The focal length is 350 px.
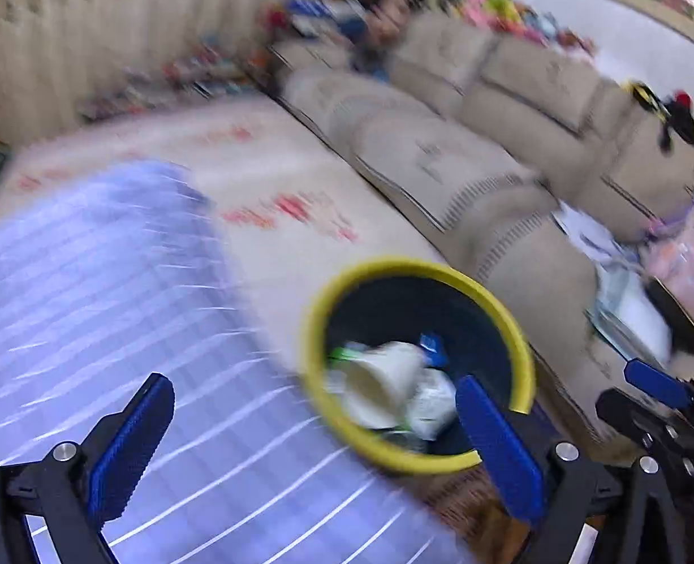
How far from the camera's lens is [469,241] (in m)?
0.97

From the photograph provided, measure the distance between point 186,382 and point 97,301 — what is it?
0.332ft

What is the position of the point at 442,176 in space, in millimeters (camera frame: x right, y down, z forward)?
(300, -322, 1014)

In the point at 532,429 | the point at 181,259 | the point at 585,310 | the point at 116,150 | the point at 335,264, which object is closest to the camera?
the point at 532,429

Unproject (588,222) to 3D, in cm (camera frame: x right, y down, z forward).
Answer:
(78.6, -18.9, 91.3)

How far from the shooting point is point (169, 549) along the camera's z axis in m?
0.12

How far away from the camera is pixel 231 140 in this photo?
1.50 meters

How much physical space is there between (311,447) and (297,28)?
7.293 feet

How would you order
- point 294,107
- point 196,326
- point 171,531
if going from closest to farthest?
point 171,531 < point 196,326 < point 294,107

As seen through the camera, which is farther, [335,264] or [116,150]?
[116,150]

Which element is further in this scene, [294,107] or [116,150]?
[294,107]

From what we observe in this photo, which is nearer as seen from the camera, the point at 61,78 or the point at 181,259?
the point at 181,259

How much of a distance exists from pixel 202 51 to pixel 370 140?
1.69m

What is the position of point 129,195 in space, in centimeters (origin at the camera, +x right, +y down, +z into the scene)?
(-20.5, -8.4, 27.7)

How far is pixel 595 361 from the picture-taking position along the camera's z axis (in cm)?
64.7

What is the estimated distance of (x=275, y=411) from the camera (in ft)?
0.61

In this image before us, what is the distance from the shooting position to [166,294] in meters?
0.23

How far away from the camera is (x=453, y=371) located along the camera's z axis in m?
0.41

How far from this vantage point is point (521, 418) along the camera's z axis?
0.08 m

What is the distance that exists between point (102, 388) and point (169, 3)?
2.60 metres

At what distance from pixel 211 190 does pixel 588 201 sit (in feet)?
4.64

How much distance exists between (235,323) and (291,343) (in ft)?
1.91

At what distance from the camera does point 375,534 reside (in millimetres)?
147
